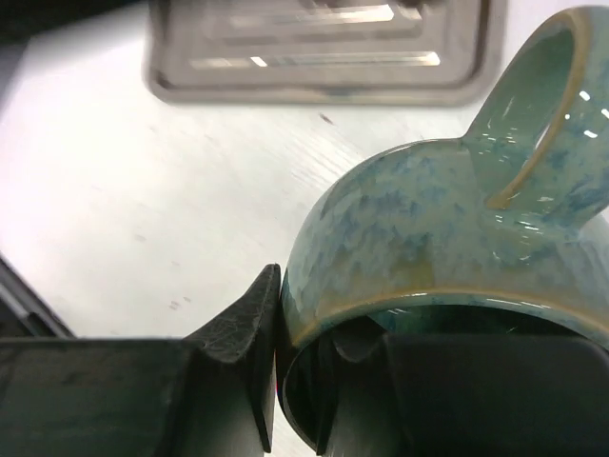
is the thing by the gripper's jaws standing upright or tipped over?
tipped over
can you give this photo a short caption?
a robot gripper holds a glazed blue-green mug by its rim above a white surface.
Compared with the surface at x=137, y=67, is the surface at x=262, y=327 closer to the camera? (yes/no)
yes
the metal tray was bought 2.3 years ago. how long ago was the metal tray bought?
it was bought 2.3 years ago.
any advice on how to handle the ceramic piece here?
grip it gently but firmly, since the glazed surface is slippery and it could chip or break if dropped.
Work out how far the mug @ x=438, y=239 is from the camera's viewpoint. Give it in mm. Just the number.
75
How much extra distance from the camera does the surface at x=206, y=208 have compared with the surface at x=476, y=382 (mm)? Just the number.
345
